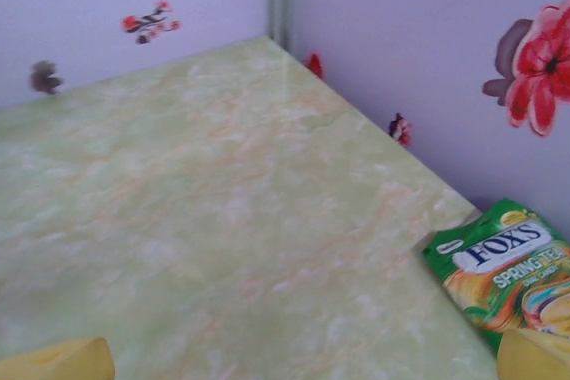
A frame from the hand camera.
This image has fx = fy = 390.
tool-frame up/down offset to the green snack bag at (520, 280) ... down by 11.2 cm
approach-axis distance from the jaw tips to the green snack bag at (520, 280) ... 18.0 cm
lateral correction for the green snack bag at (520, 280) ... right
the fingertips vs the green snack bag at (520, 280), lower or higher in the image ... lower
